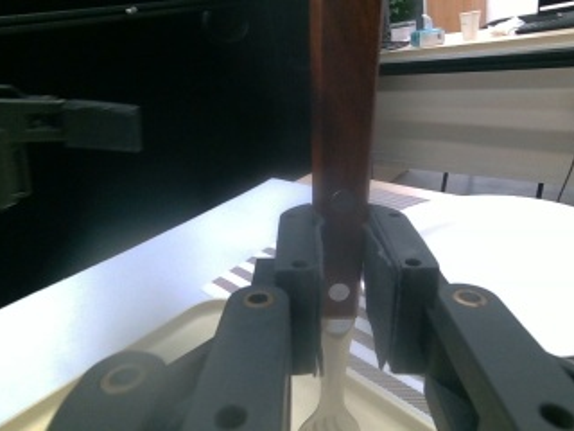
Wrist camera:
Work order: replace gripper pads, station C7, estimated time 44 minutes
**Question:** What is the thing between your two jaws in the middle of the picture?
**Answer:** It is a fork with a brown handle, held with its tines pointing down.

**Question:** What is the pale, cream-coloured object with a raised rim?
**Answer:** It looks like a shallow tray.

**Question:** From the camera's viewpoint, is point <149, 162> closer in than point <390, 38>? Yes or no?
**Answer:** Yes

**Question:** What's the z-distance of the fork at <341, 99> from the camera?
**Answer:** Its depth is about 7 centimeters.

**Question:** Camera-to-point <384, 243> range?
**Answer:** Its depth is about 8 centimeters.

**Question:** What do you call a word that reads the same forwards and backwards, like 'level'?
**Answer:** A word like that is called a palindrome.

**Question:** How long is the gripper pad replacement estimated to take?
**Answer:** 44 minutes

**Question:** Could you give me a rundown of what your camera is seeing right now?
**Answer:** My gripper's dark jaws are around the brown handle of a fork, which is upright with its tines pointing down over a cream-coloured tray. The tray is on a white table, along with something striped and a large white round surface on the right. Behind that there is a dark area on the left and a desk with a few items at the upper right.

